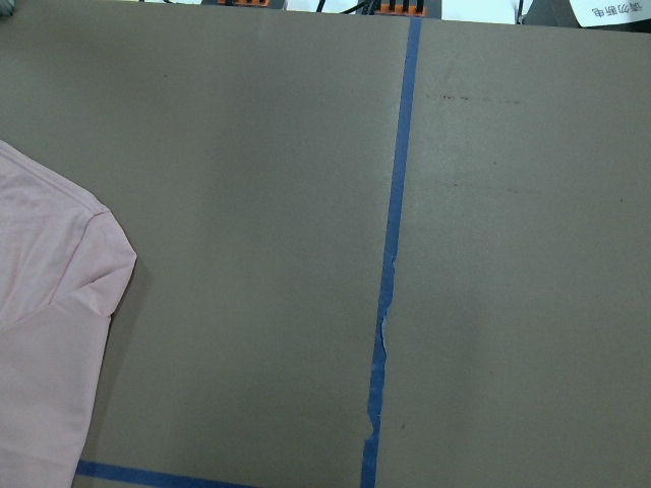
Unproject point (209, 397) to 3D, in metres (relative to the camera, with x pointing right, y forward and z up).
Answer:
(-0.086, 0.344, -0.113)

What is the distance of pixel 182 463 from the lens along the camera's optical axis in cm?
33.2

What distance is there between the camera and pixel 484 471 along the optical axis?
1.051 feet

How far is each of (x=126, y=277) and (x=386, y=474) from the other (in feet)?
0.795

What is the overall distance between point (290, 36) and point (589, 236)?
304 millimetres

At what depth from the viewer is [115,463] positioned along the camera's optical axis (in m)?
0.336

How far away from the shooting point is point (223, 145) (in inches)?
15.70

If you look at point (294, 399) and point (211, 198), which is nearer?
point (294, 399)

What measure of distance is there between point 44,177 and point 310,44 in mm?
258

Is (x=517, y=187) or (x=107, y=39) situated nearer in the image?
(x=517, y=187)

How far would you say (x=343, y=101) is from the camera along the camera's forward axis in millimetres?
404

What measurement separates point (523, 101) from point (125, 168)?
340 millimetres

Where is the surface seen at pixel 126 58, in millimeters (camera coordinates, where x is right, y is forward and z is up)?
(-182, 428, 168)

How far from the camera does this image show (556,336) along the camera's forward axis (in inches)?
13.47

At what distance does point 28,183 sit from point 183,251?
0.151 metres

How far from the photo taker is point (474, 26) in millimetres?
417

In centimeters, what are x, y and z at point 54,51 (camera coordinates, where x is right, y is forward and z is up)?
(-25.2, 43.4, 17.7)

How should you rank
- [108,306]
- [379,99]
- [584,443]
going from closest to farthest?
[584,443], [108,306], [379,99]

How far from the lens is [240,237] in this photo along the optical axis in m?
0.376

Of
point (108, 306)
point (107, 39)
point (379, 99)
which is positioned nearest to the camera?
point (108, 306)

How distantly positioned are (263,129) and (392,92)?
0.115m

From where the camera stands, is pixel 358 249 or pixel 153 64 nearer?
pixel 358 249

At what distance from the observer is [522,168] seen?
14.93 inches
